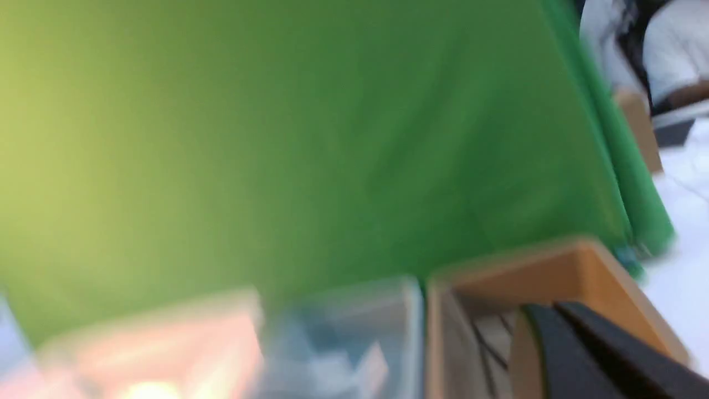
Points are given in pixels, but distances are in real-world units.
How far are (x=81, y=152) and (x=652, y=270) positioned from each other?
882 mm

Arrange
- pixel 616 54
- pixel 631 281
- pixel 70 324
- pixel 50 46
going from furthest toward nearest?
pixel 616 54 > pixel 70 324 > pixel 50 46 > pixel 631 281

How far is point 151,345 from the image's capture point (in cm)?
81.3

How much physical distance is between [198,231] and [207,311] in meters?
0.139

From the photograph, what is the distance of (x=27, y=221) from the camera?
0.880 meters

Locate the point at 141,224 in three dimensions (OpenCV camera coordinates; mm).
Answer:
(-365, 25, 824)

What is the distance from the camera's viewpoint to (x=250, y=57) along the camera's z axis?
26.87 inches

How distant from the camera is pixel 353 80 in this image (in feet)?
2.167

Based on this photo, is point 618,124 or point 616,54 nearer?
point 618,124

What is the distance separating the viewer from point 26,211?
873 millimetres

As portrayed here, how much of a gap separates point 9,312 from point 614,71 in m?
1.863

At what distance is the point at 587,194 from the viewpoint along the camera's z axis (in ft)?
2.222

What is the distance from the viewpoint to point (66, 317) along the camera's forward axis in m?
0.939

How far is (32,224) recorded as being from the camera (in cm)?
87.9

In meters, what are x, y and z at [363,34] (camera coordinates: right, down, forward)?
(-0.002, -0.221, 0.637)

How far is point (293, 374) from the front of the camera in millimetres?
748

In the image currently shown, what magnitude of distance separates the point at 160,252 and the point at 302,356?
294 mm

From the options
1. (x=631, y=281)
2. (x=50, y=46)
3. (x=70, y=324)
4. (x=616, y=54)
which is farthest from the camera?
(x=616, y=54)

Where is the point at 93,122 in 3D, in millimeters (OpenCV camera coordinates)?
(-416, -132, 775)

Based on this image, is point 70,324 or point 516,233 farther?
point 70,324

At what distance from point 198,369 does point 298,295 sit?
19.2cm

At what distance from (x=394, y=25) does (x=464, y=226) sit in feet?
0.956

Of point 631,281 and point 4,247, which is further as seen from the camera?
point 4,247
